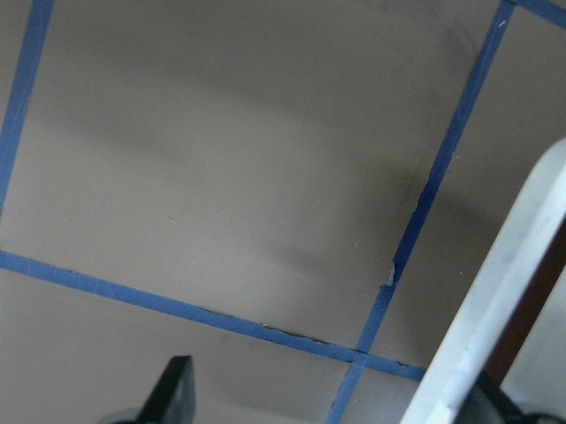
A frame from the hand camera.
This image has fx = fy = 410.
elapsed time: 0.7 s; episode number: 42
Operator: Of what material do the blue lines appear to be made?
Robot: Adhesive tape
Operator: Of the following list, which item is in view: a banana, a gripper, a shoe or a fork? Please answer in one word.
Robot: Gripper
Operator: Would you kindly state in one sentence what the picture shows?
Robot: The picture shows a grey surface marked with a grid of blue lines, with part of a white-rimmed object at the right and dark gripper fingers at the bottom edge.
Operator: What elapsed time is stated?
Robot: The stated elapsed time is 0.7 s.
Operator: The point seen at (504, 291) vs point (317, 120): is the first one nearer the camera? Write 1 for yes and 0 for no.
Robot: 1
